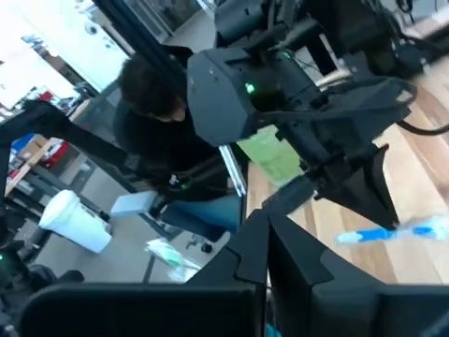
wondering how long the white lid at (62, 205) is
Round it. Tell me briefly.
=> Somewhere around 0.4 m.
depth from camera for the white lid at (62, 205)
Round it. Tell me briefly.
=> Maybe 2.7 m.
